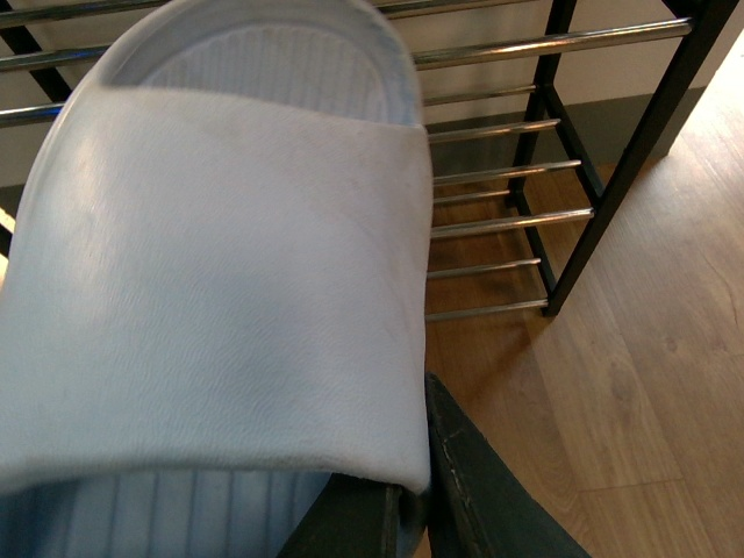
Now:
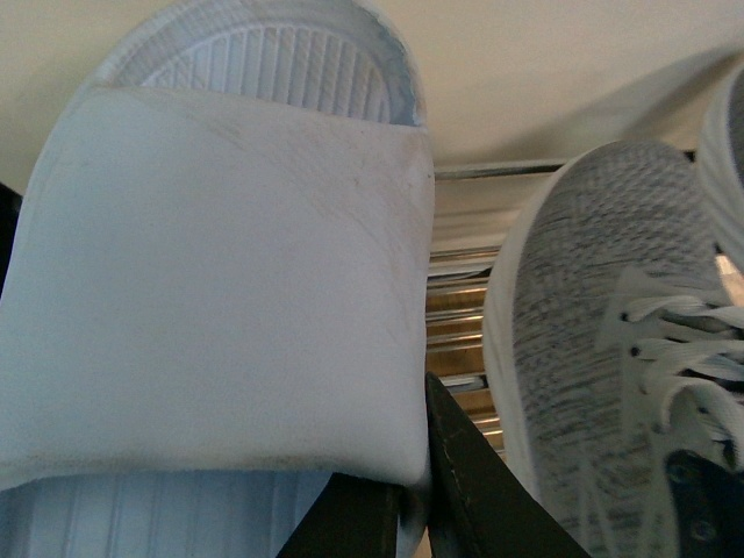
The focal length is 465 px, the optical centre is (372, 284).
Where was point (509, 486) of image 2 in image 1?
on the gripper
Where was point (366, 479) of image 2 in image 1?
on the gripper
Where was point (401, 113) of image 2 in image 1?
moved
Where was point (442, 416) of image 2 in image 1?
on the gripper
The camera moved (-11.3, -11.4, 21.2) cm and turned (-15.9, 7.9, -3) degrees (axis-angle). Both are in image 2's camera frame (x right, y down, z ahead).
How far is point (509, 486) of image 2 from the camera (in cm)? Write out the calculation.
In image 1: it moves with the camera, so can't triangulate
Depth ~ 6.5 cm
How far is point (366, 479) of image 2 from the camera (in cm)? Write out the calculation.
In image 1: it moves with the camera, so can't triangulate
Depth ~ 6.3 cm
